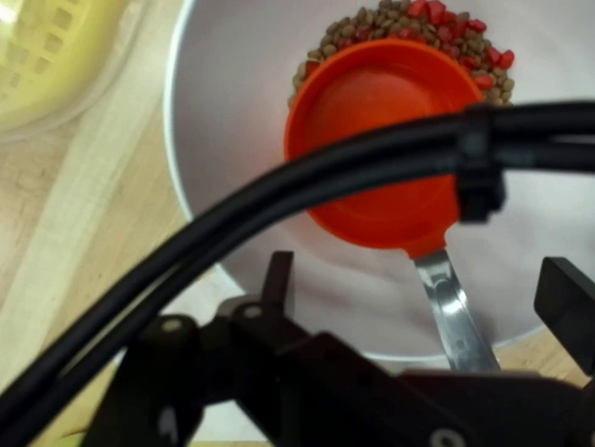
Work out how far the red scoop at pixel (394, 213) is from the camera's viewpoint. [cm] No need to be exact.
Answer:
about 18 cm
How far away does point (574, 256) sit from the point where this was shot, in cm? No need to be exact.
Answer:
about 18 cm
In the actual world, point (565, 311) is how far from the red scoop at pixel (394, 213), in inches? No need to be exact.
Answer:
about 3 in
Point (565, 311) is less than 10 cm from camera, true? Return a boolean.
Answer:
false
